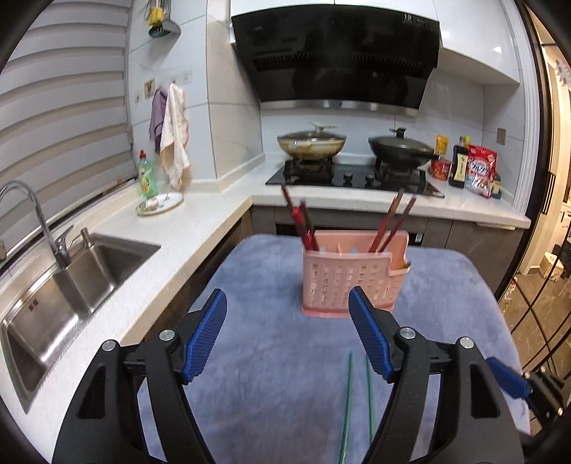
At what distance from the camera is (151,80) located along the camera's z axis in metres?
0.634

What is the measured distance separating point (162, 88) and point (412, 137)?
130.8cm

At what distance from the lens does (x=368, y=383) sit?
256mm

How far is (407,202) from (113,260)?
1025mm

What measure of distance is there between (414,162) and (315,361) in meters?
0.858

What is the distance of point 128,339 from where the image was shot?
0.267 metres

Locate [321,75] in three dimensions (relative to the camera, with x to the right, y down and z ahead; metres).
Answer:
(0.174, -0.774, 0.879)

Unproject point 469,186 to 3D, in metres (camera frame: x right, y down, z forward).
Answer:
(0.943, -0.233, 0.823)

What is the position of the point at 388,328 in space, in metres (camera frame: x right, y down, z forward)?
(0.043, 0.040, 0.078)

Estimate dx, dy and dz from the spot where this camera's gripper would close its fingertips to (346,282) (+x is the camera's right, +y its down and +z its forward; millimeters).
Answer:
(97, 46, 205)

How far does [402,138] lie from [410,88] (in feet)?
1.094

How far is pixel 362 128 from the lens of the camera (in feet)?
3.622

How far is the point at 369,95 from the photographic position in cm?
92.1

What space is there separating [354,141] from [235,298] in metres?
1.099

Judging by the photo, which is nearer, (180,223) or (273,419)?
(273,419)

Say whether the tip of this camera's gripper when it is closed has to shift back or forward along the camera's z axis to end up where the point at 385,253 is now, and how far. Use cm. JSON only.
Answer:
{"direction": "forward", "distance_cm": 17.5}

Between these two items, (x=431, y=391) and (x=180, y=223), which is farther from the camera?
(x=180, y=223)

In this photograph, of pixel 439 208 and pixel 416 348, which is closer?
pixel 416 348

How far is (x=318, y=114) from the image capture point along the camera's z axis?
111.9 centimetres

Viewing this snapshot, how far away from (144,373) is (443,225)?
92.6cm

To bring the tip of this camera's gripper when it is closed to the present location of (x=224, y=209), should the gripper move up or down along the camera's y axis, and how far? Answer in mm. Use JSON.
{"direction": "up", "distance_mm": 106}

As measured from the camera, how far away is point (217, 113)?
0.740 meters

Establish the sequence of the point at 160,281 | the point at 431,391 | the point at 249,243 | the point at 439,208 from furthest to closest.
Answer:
the point at 439,208, the point at 249,243, the point at 160,281, the point at 431,391

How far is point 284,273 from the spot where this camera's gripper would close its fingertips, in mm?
367

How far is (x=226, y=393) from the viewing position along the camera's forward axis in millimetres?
249

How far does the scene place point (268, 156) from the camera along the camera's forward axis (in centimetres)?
130.8

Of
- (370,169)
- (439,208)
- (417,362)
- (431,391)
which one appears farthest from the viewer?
(370,169)
